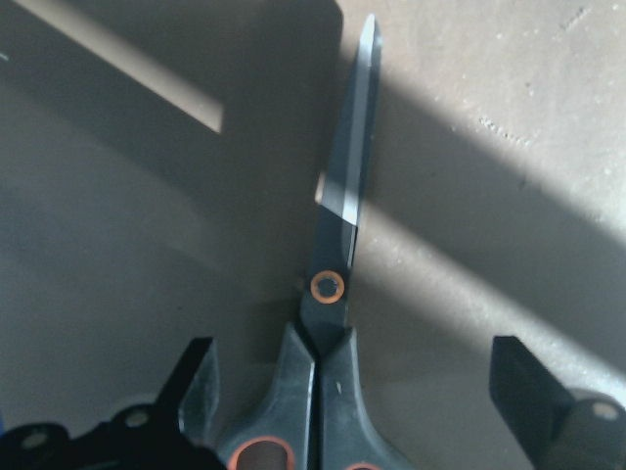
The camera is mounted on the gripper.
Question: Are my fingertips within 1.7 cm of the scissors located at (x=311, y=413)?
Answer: Nope.

